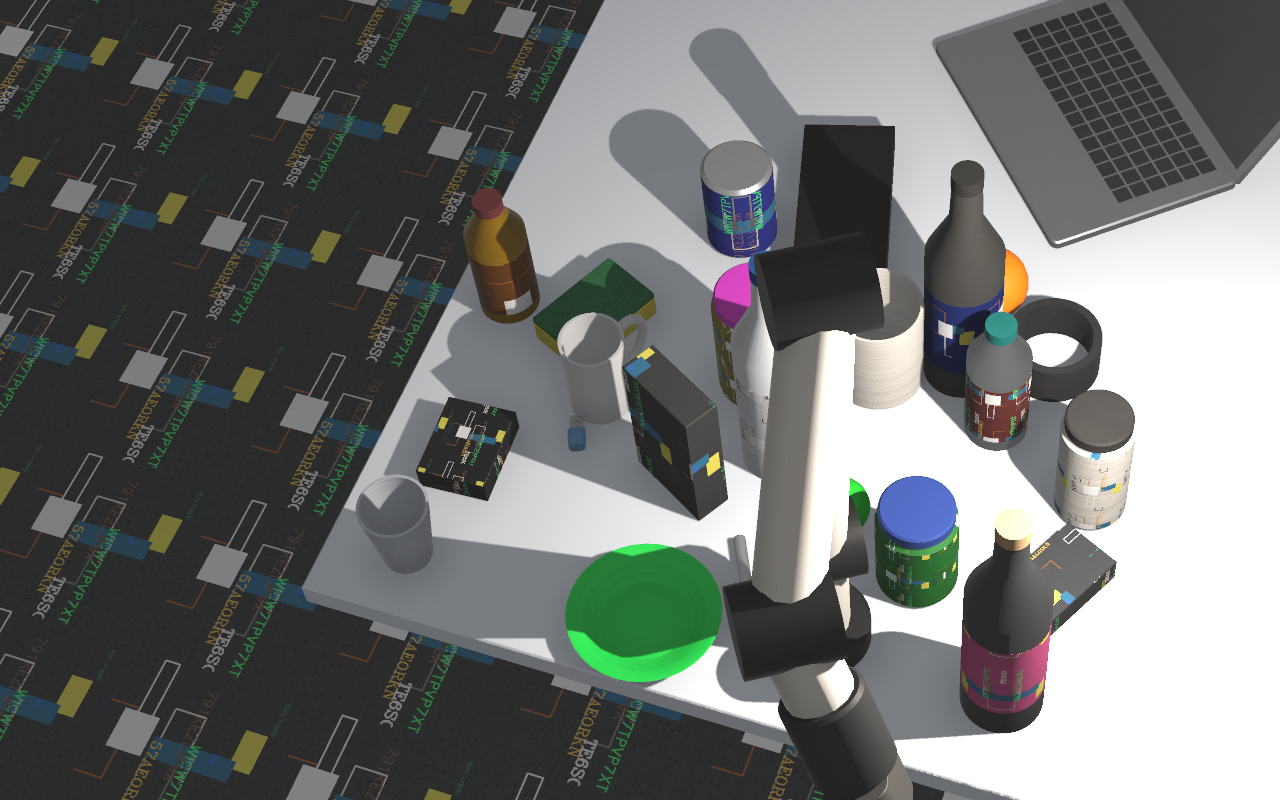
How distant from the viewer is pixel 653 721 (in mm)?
3019

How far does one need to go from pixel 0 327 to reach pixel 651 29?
136.7 cm

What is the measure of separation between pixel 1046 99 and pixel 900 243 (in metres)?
0.243

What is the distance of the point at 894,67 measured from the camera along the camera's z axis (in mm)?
2540

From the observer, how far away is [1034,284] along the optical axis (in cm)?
235.4

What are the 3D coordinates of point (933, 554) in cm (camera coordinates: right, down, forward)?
(26.5, 13.9, 207.3)

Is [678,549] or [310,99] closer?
[678,549]

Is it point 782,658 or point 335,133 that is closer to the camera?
point 782,658

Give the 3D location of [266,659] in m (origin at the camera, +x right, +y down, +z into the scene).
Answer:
(-0.508, 0.353, 3.128)

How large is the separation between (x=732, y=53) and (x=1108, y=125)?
0.426 meters

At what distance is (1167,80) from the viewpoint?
2475mm

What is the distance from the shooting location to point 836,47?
100.99 inches

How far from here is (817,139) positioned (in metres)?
2.445

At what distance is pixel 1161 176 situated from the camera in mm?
2402

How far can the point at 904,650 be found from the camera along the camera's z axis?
213.1 centimetres

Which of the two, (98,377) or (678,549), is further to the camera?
(98,377)

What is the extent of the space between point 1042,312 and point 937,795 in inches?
34.09
